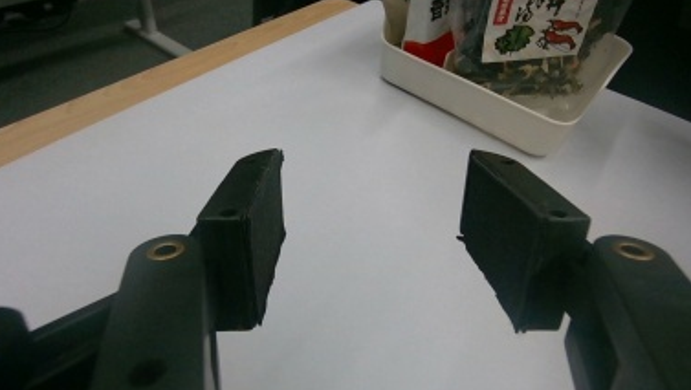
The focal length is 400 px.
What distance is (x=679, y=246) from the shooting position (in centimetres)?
34.9

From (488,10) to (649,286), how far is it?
38.7 centimetres

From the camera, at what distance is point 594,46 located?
410 mm

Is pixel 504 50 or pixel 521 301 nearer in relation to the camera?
pixel 521 301

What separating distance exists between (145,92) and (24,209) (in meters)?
0.186

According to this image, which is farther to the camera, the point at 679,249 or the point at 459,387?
the point at 679,249

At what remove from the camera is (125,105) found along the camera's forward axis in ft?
1.339

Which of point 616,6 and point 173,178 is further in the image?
point 616,6

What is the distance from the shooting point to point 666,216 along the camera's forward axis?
14.71 inches

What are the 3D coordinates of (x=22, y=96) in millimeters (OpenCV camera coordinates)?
(-1131, -347, 1397)

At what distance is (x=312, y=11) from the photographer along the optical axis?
0.634 metres

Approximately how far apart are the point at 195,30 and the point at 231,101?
171.5 cm

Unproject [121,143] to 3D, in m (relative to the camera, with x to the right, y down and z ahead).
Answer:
(-0.195, -0.045, 0.347)

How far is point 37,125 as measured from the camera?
378 millimetres

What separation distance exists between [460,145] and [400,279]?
0.184 m

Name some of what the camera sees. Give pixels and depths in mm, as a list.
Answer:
- bag [519,15]: 385 mm
- tray [482,97]: 400 mm

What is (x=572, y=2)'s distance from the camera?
37.8 cm

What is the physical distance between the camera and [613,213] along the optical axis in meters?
0.368
